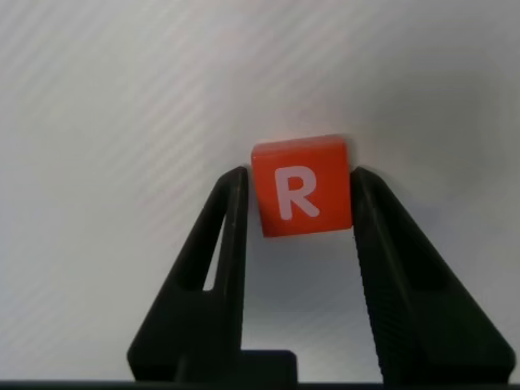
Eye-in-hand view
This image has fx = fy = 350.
Let me know whether the block near x=300, y=167 exceeds 5 cm in width.
Answer: No
Need depth of the block near x=300, y=167 from the camera.
Answer: 10.8 cm
